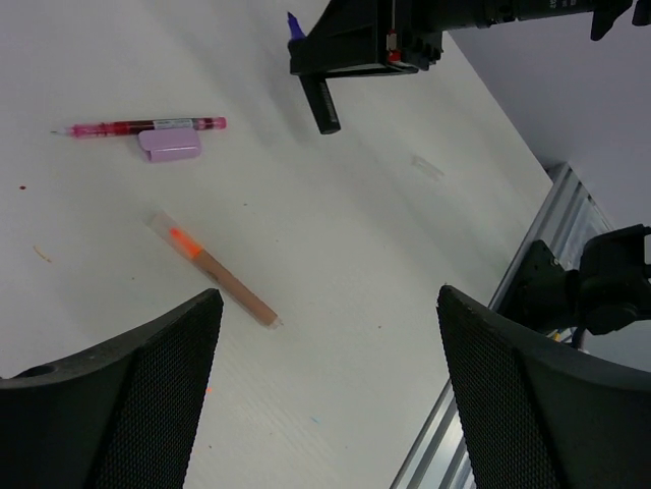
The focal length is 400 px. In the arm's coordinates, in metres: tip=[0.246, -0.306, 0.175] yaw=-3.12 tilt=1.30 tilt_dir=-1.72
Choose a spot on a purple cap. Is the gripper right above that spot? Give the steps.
Purple cap: pixel (164, 145)
Where the gripper would land: (212, 347)
Offset right in the picture ~ -0.055 m
Offset up in the picture ~ 0.138 m
Picture right, in the arm's axes = (cos(yaw), sin(yaw)) = (cos(-3.12), sin(-3.12)) = (-1.000, -0.022)
Picture up, in the arm's axes = (-sin(yaw), cos(yaw)) = (0.022, -1.000)
Move = offset right * picture right + offset up * picture up = -0.055 * (-1.000, -0.022) + 0.138 * (0.022, -1.000) = (0.058, -0.137) m
Target = tip + move = (0.246, -0.306) + (0.058, -0.137) = (0.304, -0.443) m
Length of the move = sqrt(0.058**2 + (-0.137)**2) = 0.149 m
Lined up (within 0.02 m)? 0.149 >= 0.02, so no
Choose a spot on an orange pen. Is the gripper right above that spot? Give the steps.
Orange pen: pixel (164, 224)
Where the gripper would land: (212, 347)
Offset right in the picture ~ -0.045 m
Offset up in the picture ~ 0.084 m
Picture right, in the arm's axes = (cos(yaw), sin(yaw)) = (cos(-3.12), sin(-3.12)) = (-1.000, -0.022)
Picture up, in the arm's axes = (-sin(yaw), cos(yaw)) = (0.022, -1.000)
Move = offset right * picture right + offset up * picture up = -0.045 * (-1.000, -0.022) + 0.084 * (0.022, -1.000) = (0.047, -0.083) m
Target = tip + move = (0.246, -0.306) + (0.047, -0.083) = (0.293, -0.389) m
Length of the move = sqrt(0.047**2 + (-0.083)**2) = 0.095 m
Lined up (within 0.02 m)? 0.095 >= 0.02, so no
